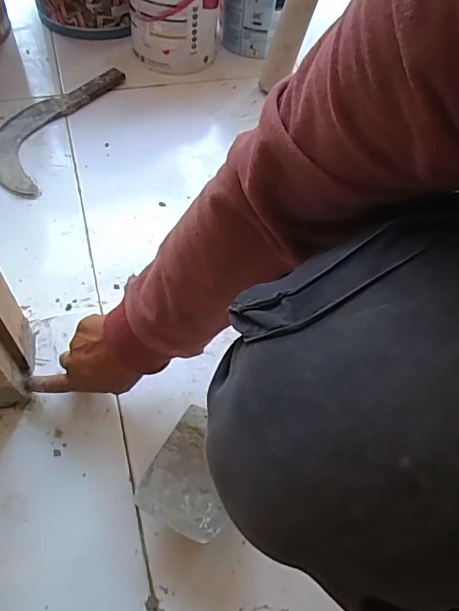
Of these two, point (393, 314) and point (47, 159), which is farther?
point (47, 159)

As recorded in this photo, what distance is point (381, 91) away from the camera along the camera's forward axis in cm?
18.7

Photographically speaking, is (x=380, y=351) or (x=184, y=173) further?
(x=184, y=173)

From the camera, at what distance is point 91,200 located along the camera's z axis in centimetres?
67.8

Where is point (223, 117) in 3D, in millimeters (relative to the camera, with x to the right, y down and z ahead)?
(-12, -359, 835)

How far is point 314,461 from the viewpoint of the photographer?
166 mm

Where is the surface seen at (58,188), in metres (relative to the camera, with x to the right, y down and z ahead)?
(-0.269, -0.186, 0.695)

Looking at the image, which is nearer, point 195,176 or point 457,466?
point 457,466

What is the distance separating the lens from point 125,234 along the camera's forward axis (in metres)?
0.660

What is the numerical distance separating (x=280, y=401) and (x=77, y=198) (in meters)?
0.607

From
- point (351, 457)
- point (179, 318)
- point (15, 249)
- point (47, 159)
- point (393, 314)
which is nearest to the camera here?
point (351, 457)

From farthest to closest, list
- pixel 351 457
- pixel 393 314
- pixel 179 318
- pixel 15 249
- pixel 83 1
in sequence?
pixel 83 1 → pixel 15 249 → pixel 179 318 → pixel 393 314 → pixel 351 457

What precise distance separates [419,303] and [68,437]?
1.364 ft

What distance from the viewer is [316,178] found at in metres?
0.255

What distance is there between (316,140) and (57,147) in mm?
626

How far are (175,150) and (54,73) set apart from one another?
0.328 metres

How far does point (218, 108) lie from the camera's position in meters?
0.849

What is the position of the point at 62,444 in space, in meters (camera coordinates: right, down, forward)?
(-0.177, 0.144, 0.483)

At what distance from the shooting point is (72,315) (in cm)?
56.5

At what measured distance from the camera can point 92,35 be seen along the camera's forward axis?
3.012 ft

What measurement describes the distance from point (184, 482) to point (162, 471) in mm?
23

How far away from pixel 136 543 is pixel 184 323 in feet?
0.737

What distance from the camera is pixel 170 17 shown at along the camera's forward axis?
798 mm
